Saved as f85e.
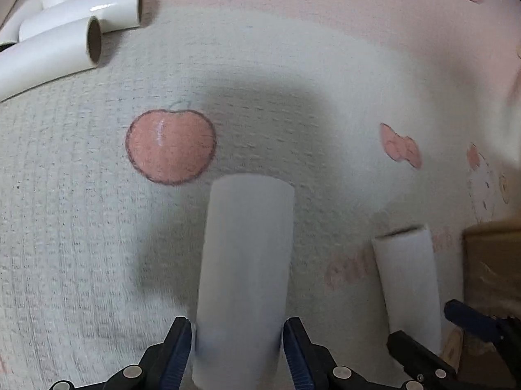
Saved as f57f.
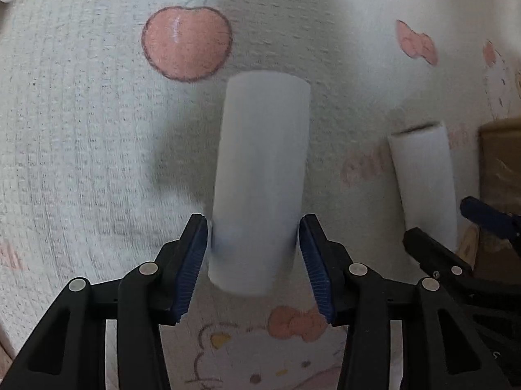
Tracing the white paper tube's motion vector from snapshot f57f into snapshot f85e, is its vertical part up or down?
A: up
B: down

B: down

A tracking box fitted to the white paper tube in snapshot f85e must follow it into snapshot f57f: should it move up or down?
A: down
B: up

B: up

